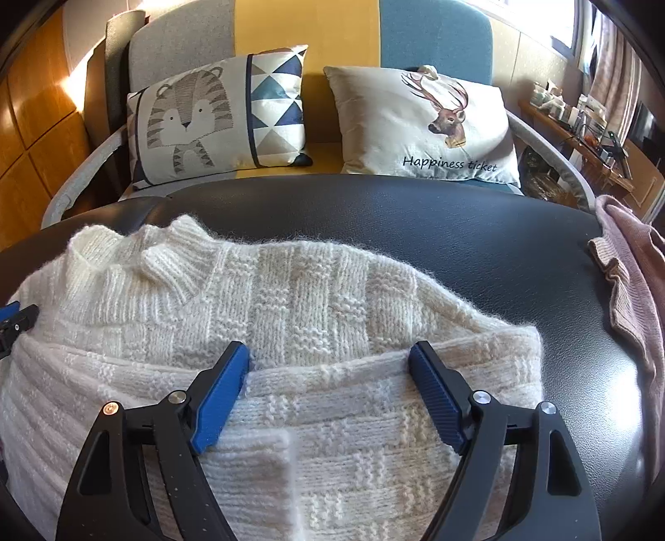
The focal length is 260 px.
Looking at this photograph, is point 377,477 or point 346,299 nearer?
point 377,477

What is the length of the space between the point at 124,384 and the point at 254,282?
0.322 ft

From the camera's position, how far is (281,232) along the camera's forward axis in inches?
6.89

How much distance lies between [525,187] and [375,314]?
4.065ft

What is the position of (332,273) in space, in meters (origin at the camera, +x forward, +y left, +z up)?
(0.138, -0.003, 0.002)

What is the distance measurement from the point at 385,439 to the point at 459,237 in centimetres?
15.1

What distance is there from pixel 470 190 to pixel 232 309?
0.24 metres

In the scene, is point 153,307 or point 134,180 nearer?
point 153,307

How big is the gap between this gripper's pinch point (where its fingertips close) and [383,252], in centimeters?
7.2

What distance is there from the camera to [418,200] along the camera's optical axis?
0.20 m

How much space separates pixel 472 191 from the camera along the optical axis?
215 millimetres

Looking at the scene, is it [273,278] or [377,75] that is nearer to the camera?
[273,278]

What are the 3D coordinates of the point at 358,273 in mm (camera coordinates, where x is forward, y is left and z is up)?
(137, -17, 2)

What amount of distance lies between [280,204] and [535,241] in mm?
234

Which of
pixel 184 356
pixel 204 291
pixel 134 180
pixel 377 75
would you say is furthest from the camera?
pixel 134 180

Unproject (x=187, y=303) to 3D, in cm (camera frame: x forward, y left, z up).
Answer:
(13.2, 8.2, -1.6)

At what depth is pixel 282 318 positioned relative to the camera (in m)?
0.13

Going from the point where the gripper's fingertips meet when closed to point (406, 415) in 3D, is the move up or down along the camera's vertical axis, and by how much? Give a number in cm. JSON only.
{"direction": "down", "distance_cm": 2.2}

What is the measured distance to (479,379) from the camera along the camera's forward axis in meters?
0.10

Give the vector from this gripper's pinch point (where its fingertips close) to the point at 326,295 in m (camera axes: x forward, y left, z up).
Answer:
(0.002, 0.001, 0.027)

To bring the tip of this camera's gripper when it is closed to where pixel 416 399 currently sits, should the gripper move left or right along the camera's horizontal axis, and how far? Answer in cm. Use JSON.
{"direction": "right", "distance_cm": 3.7}

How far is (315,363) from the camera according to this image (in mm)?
112

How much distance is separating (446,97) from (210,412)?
26.51 inches

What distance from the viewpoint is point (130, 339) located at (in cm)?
11.7

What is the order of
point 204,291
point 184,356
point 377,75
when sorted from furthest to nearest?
point 377,75
point 204,291
point 184,356

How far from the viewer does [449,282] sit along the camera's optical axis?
150mm

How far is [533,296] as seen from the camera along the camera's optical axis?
0.14 metres
